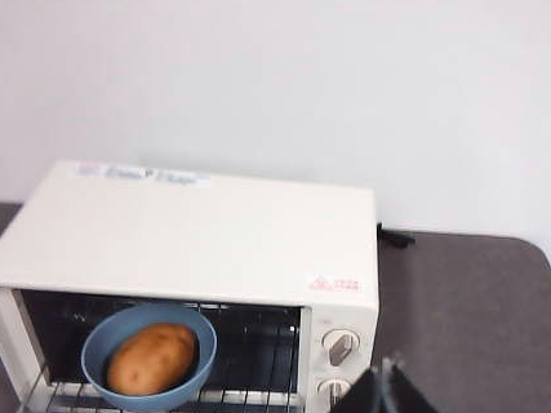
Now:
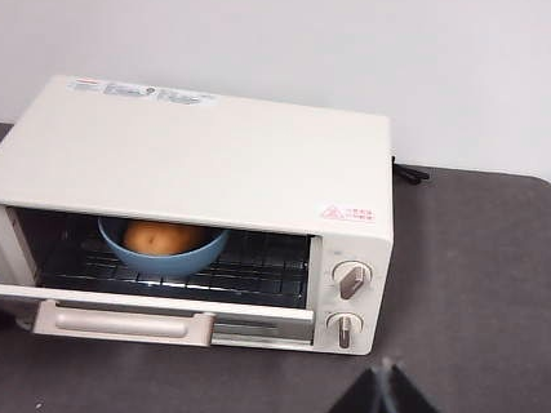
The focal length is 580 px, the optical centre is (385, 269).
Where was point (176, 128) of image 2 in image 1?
[172, 208]
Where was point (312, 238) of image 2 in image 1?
[302, 309]
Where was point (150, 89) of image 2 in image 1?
[149, 172]
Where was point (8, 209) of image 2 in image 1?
[14, 292]
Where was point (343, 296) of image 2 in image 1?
[333, 362]
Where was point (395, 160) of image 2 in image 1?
[382, 227]
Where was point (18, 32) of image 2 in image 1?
[22, 119]
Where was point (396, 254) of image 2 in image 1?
[384, 320]
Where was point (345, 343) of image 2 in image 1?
hidden
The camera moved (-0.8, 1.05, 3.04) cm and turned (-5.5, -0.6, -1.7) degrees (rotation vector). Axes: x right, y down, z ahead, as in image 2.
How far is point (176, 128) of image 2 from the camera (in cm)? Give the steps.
Same point in image 1: (172, 208)
Lens distortion: small
With the camera's turn undone = (172, 208) rotated by (5.5, 0.6, 1.7) degrees = (178, 145)
Disparity in y = 145 - 128 = 17 px
Pixels from centre = 145 - 269 = -124 px
Depth = (focal length * move down - pixels from centre * move ahead) / disparity = (580 * 1.05 - (-124) * 3.04) / 17 = (609 - (-376.96)) / 17 = 985.96 / 17 = 58.0 cm
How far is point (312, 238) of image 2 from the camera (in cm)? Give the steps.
Same point in image 1: (302, 309)
Lens distortion: small
With the camera's turn undone = (302, 309) rotated by (5.5, 0.6, 1.7) degrees = (308, 251)
Disparity in y = 251 - 238 = 13 px
Pixels from centre = 251 - 269 = -18 px
Depth = (focal length * move down - pixels from centre * move ahead) / disparity = (580 * 1.05 - (-18) * 3.04) / 13 = (609 - (-54.72)) / 13 = 663.72 / 13 = 51.1 cm
